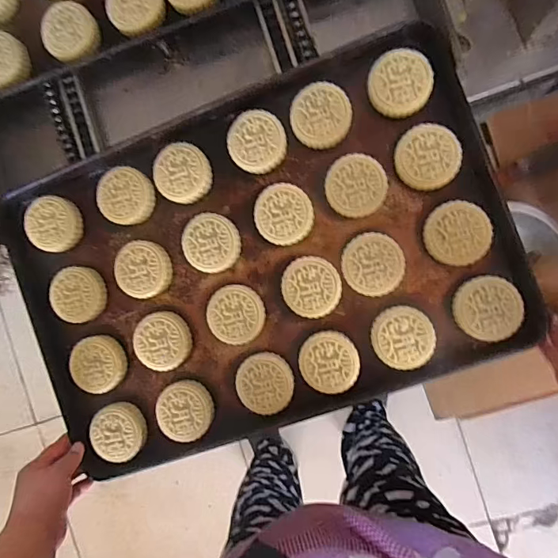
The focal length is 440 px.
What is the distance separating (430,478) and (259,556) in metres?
0.886

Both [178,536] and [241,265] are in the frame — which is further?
[178,536]

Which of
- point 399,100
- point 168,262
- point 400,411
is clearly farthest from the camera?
point 400,411

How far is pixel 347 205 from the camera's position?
52.1 centimetres

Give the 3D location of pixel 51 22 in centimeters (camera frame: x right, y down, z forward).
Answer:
(-29.3, -33.0, 56.3)

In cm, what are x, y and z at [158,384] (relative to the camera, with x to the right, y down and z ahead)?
(-15.8, 13.8, 58.4)

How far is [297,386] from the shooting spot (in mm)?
547

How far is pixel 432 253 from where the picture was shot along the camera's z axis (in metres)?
0.519

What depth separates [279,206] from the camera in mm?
533

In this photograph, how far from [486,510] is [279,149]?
1.170 meters

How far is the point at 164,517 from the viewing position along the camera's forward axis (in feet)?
4.414

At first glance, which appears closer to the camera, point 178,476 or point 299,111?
point 299,111

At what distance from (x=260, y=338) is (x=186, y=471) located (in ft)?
3.060

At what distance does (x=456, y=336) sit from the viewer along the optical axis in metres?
0.524

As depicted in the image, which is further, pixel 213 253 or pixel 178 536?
pixel 178 536

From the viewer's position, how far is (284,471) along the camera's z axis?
105.7 centimetres

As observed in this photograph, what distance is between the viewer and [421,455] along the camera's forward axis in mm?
1228

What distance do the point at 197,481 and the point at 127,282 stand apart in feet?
3.162

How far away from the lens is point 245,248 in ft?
1.855

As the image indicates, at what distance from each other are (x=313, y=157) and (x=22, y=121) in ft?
1.417

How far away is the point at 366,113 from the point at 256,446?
0.912 metres

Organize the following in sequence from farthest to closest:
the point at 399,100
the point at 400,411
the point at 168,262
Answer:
the point at 400,411 → the point at 168,262 → the point at 399,100

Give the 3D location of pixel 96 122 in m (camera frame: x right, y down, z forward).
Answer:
(-0.254, -0.218, 0.612)
